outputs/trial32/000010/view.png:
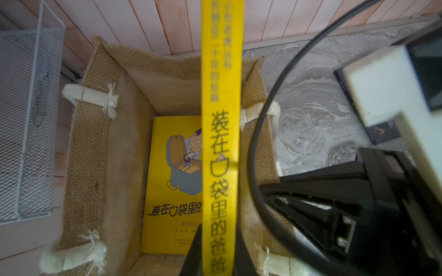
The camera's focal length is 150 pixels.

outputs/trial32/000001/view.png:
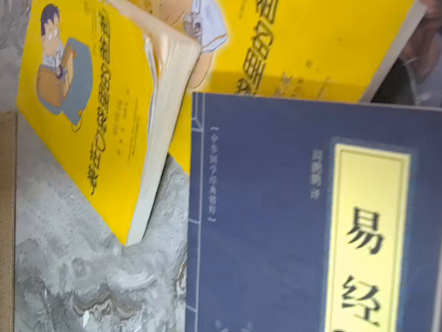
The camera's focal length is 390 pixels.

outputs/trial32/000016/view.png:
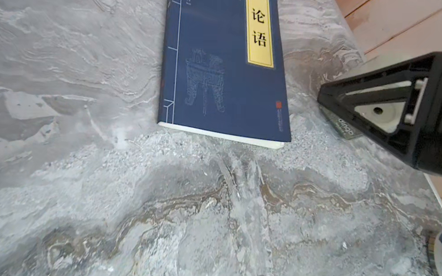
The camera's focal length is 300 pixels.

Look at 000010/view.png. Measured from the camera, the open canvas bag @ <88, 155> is 15.8 cm away.
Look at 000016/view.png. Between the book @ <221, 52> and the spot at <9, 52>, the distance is 17.6 cm.
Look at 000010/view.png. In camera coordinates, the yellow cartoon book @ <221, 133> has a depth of 5.1 cm.
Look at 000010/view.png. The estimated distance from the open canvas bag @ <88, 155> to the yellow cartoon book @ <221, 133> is 17.1 cm.
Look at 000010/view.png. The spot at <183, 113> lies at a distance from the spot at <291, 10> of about 39.7 cm.
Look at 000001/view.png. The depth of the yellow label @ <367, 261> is 16.5 cm.
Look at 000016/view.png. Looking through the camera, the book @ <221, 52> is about 28.7 cm away.
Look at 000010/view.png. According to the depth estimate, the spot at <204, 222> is 5.6 cm from the camera.
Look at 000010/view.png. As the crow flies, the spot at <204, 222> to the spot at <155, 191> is 22.2 cm.
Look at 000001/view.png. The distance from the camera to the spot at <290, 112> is 18.5 cm.
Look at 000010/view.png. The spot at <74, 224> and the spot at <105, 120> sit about 10.0 cm from each other.
